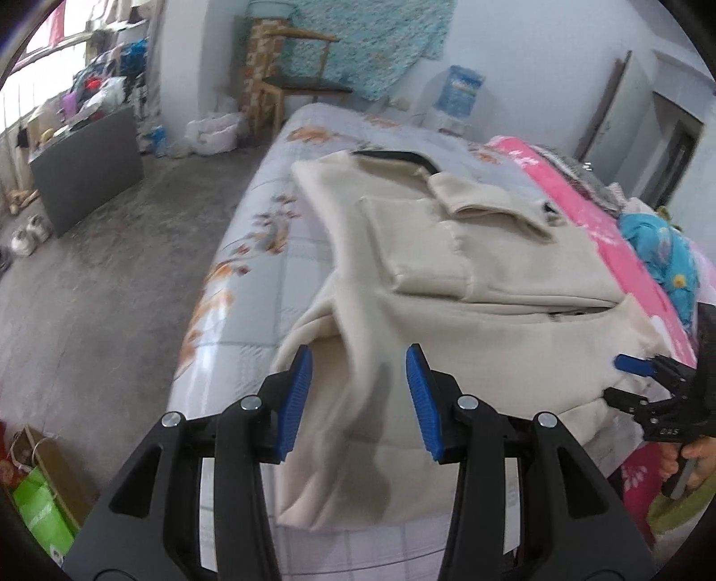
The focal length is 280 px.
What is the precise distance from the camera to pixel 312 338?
0.480 ft

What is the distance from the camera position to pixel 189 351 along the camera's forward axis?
0.15 metres

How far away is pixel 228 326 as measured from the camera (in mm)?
156

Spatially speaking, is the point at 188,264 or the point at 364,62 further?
the point at 364,62

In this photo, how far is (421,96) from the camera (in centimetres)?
162.0

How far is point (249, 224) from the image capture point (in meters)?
0.22

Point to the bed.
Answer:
(250, 250)

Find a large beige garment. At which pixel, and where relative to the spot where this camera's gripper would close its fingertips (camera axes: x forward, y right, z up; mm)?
(469, 286), offset (71, 85, 34)

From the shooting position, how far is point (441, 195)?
11.01 inches

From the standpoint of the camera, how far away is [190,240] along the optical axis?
2.654 ft

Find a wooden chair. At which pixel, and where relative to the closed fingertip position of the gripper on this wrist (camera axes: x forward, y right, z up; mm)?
(291, 84), offset (896, -325, 992)

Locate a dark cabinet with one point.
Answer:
[85, 169]

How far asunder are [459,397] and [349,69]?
2.03 metres

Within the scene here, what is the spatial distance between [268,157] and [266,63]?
1517mm

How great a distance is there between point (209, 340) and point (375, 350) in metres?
0.10

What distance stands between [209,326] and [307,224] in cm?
11.8

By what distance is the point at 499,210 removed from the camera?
0.29 m

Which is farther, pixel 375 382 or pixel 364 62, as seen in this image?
pixel 364 62

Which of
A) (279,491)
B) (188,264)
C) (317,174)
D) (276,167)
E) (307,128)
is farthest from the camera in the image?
(188,264)

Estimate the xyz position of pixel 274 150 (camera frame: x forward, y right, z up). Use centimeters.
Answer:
(34.4, -12.0, 19.1)

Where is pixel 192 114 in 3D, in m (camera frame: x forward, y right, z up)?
(1.100, -0.932, 0.955)
